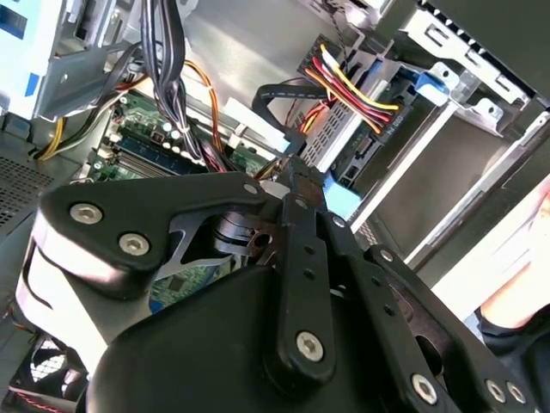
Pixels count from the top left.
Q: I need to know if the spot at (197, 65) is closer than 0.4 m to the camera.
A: yes
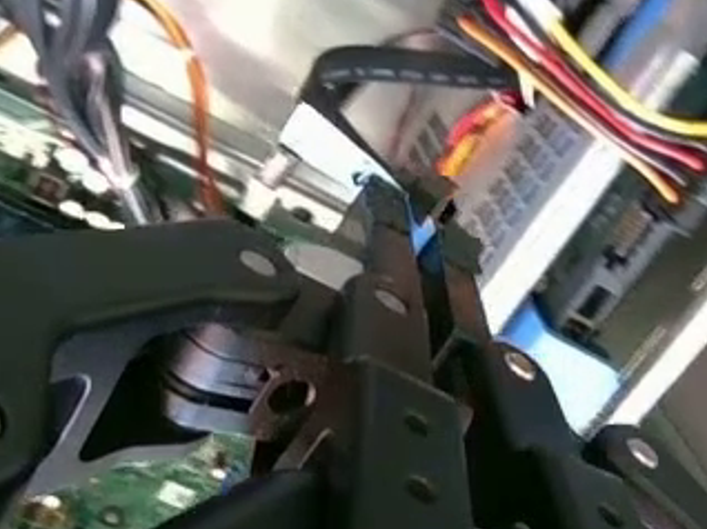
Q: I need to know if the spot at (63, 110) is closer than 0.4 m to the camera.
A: yes
